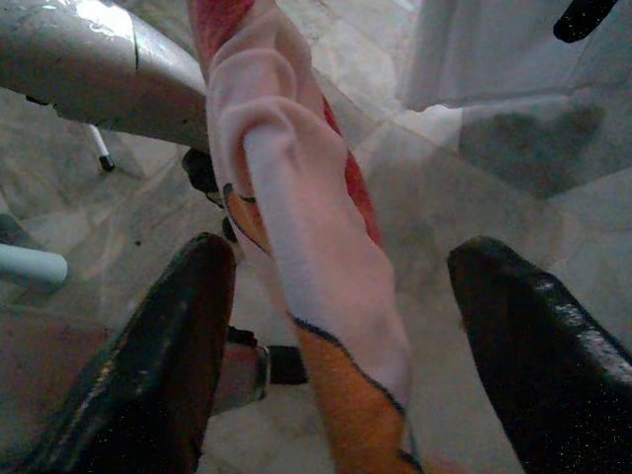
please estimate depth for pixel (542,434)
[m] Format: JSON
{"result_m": 0.068}
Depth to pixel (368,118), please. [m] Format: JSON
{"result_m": 0.881}
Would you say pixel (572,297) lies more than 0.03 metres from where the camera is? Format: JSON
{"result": true}
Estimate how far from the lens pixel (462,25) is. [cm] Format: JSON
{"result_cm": 62.2}
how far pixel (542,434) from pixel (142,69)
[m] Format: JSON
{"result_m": 0.339}
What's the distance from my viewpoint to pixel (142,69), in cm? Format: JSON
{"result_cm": 30.9}
